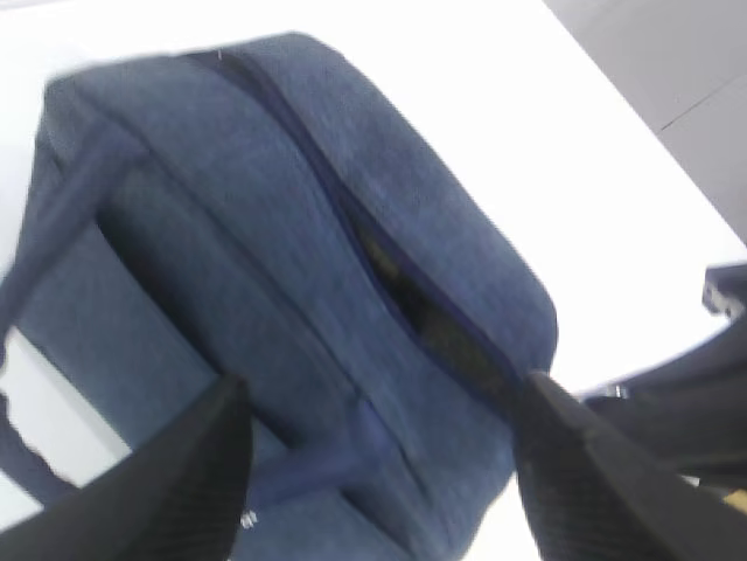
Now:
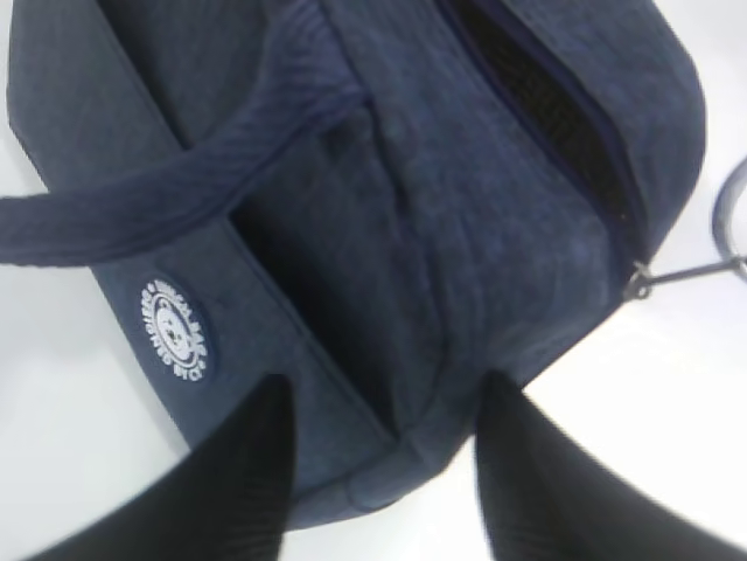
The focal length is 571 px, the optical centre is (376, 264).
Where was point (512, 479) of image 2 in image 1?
on the gripper
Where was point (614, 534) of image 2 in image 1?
on the gripper
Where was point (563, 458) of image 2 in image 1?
on the gripper
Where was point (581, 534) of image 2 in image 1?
on the gripper
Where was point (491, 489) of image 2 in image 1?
on the gripper
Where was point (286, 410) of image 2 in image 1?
on the gripper
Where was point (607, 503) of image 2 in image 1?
on the gripper
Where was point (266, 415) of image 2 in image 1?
on the gripper
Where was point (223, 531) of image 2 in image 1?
on the gripper
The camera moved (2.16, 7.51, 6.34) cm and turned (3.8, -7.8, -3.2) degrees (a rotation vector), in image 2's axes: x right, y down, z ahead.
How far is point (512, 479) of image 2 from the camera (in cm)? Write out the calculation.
In image 1: it moves with the camera, so can't triangulate
Depth: about 9.2 cm
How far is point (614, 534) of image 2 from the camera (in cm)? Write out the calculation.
In image 1: it moves with the camera, so can't triangulate
Depth: about 6.6 cm
